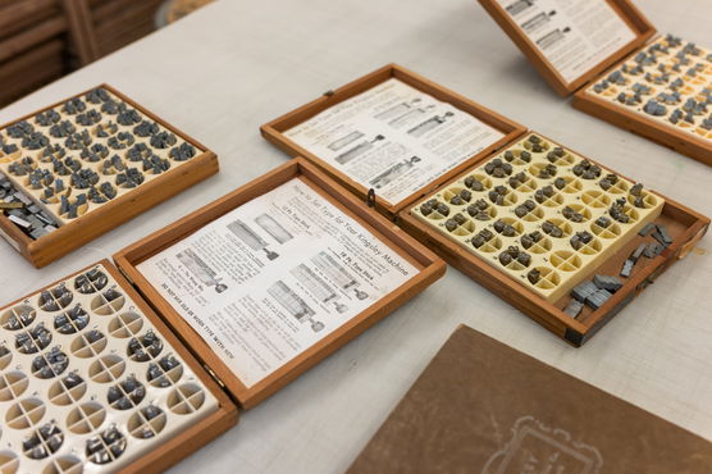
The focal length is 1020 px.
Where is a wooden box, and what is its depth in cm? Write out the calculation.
Position in the image: (606, 264)
Edge pixels: (401, 226), (685, 254)
Span in pixels = √((685 − 401)² + (254 − 226)²) = 285 px
Physical span ≈ 22.0 cm
Distance = focal length × physical span ÷ span in pixels = 1020 × 22.0 ÷ 285 = 78.7 cm
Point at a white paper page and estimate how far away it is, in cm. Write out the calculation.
Position in the image: (274, 277)
Edge pixels: (167, 300), (397, 254)
Span in pixels = √((397 − 167)² + (300 − 254)²) = 235 px
Physical span ≈ 18.0 cm
Distance = focal length × physical span ÷ span in pixels = 1020 × 18.0 ÷ 235 = 78.1 cm
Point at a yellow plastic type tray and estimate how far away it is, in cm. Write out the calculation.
Position in the image: (539, 212)
Edge pixels: (414, 209), (655, 217)
Span in pixels = √((655 − 414)² + (217 − 209)²) = 241 px
Physical span ≈ 19.5 cm
Distance = focal length × physical span ÷ span in pixels = 1020 × 19.5 ÷ 241 = 82.5 cm
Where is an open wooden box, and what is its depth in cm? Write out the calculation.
Position in the image: (327, 342)
Edge pixels: (140, 291), (434, 255)
Span in pixels = √((434 − 140)² + (291 − 255)²) = 296 px
Physical span ≈ 22.8 cm
Distance = focal length × physical span ÷ span in pixels = 1020 × 22.8 ÷ 296 = 78.6 cm
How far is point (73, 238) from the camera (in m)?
0.826
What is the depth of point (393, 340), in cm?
76.4
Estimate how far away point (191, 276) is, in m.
0.787
